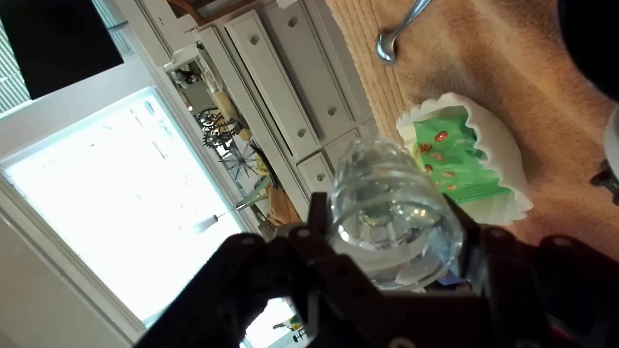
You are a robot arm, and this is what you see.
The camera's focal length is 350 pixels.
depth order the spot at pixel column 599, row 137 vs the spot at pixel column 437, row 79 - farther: spot at pixel column 437, row 79
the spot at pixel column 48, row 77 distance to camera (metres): 1.44
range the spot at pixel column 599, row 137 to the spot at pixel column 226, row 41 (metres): 1.49
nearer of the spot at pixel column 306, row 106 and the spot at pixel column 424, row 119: spot at pixel column 424, row 119
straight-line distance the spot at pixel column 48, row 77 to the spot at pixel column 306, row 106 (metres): 1.07
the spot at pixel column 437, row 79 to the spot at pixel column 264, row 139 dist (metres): 1.34
